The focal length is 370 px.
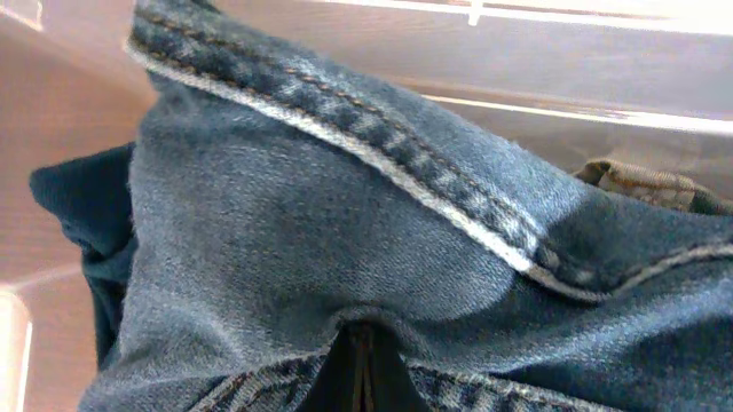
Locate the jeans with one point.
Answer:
(345, 218)

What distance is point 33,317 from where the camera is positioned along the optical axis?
249mm

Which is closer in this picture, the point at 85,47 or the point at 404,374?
the point at 404,374

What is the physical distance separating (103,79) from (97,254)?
149 millimetres

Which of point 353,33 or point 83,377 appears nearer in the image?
point 353,33

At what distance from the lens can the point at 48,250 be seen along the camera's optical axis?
245 mm

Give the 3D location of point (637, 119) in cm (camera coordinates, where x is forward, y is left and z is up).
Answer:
(18.7, -13.7, 4.5)

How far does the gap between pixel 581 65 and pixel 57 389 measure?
0.377 meters

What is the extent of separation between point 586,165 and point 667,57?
0.215 feet

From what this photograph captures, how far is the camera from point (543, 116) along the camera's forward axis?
194 mm

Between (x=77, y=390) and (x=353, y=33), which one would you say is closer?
(x=353, y=33)

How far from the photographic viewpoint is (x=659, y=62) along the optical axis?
0.184 m

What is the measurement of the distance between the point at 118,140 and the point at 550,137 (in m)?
0.258

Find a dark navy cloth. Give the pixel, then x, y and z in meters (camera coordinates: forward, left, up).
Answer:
[80,218], at (0.138, 0.108, -0.004)

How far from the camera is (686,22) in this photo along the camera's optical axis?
0.182m

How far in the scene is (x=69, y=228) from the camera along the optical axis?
0.140m

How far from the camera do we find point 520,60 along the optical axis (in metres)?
0.195

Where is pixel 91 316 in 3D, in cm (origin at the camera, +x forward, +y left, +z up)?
(24.1, 18.2, -7.2)

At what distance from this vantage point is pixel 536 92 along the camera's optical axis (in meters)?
0.194
